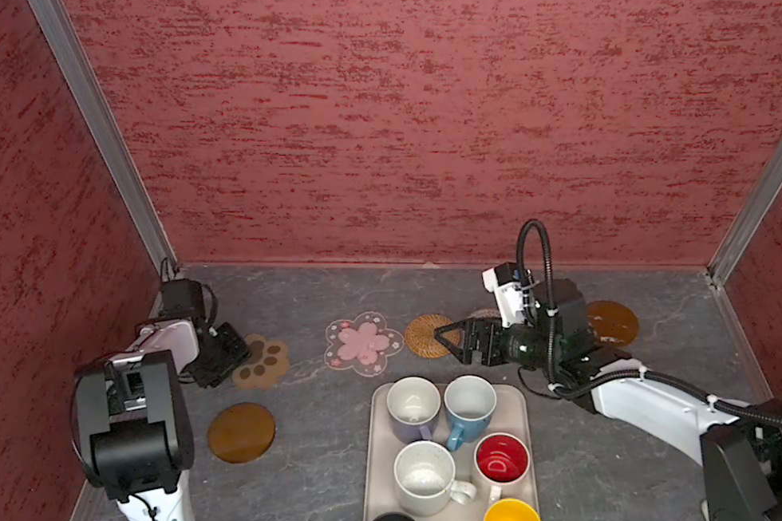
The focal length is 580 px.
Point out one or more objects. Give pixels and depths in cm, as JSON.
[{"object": "brown wicker round coaster", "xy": [420, 337], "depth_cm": 111.4}, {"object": "pink flower coaster", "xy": [363, 344], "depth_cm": 111.3}, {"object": "blue mug", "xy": [471, 401], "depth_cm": 95.7}, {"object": "brown glossy round coaster", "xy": [611, 321], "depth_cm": 113.6}, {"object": "white mug purple outside", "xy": [413, 403], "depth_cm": 98.9}, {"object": "white mug", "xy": [425, 479], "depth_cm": 92.6}]
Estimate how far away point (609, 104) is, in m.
0.965
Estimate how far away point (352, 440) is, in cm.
98.4
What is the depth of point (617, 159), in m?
1.053
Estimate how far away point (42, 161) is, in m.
0.862
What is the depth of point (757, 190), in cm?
108.7
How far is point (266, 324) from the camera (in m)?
1.146
